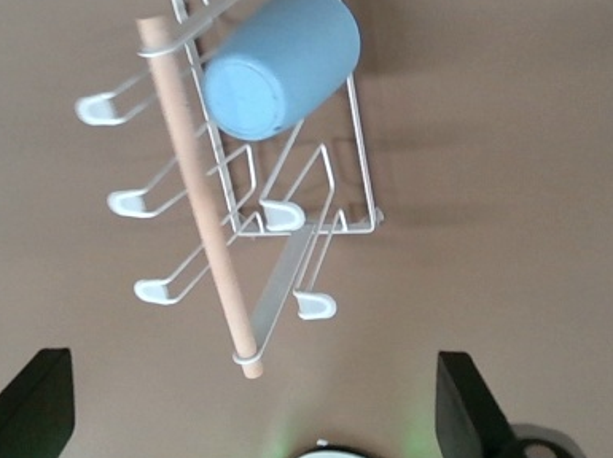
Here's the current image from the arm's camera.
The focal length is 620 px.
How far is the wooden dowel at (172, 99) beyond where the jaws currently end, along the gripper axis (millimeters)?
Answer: 178 mm.
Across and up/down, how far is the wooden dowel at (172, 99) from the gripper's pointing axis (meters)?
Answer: 0.055 m to the left, 0.077 m up.
